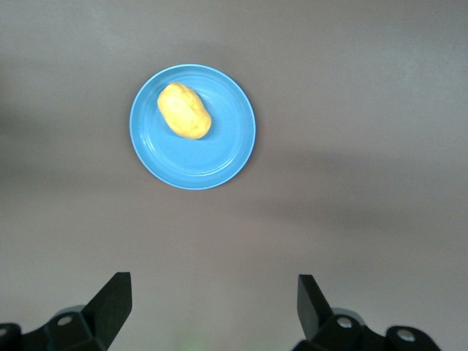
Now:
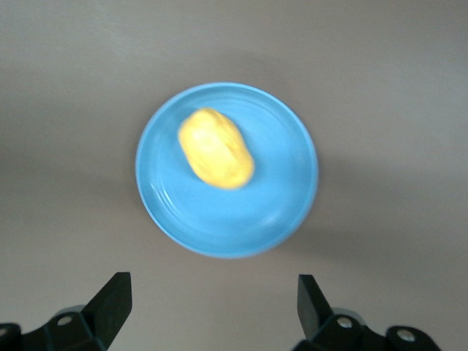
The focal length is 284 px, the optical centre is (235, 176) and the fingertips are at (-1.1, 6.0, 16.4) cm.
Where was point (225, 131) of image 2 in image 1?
[188, 97]
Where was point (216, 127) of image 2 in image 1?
[181, 94]
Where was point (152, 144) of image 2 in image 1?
[140, 111]
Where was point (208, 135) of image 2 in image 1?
[176, 100]
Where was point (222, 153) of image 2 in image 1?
[187, 112]
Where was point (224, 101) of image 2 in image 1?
[187, 77]
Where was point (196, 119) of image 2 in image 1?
[168, 90]
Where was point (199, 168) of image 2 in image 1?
[173, 123]
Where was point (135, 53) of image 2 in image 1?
[122, 46]
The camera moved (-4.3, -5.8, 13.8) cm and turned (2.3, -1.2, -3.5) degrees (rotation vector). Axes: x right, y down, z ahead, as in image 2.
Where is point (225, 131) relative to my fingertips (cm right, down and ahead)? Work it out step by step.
Same point in image 1: (188, 97)
Lens distortion: small
With the camera's turn undone = (188, 97) rotated by (-2.3, 1.2, 3.5) degrees = (199, 107)
Disparity in x = 199 − 225 = -26 px
Pixels from centre = 199 − 235 = -36 px
Depth = (focal length × move right − pixels from centre × move ahead) ÷ disparity = (284 × (-4.3) − (-36) × 13.8) ÷ (-26) = (-1221.2 − (-496.8)) ÷ (-26) = -724.4 ÷ (-26) = 27.9 cm
Right of the camera = (x − centre x) × depth ÷ focal length = (225 − 235) × 27.9 ÷ 284 = -1.0 cm
Down from the camera = (y − centre y) × depth ÷ focal length = (131 − 176) × 27.9 ÷ 284 = -4.4 cm
Offset = (right, down, depth) − fingertips = (-1.0, -4.4, 27.9) − (-1.1, 6.0, 16.4) = (0.1, -10.4, 11.5) cm
Between the fingers? no
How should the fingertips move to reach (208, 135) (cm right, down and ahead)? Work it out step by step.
Same point in image 1: (176, 100)
Lens distortion: small
With the camera's turn undone = (176, 100) rotated by (-2.3, 1.2, 3.5) degrees = (187, 109)
Disparity in y = 109 − 135 = -26 px
Pixels from centre = 109 − 176 = -67 px
Depth = (focal length × move down − pixels from centre × move ahead) ÷ disparity = (284 × (-5.8) − (-67) × 13.8) ÷ (-26) = (-1647.2 − (-924.6)) ÷ (-26) = -722.6 ÷ (-26) = 27.8 cm
Right of the camera = (x − centre x) × depth ÷ focal length = (208 − 235) × 27.8 ÷ 284 = -2.6 cm
Down from the camera = (y − centre y) × depth ÷ focal length = (135 − 176) × 27.8 ÷ 284 = -4.0 cm
Offset = (right, down, depth) − fingertips = (-2.6, -4.0, 27.8) − (-1.1, 6.0, 16.4) = (-1.5, -10.0, 11.4) cm
Between the fingers? no
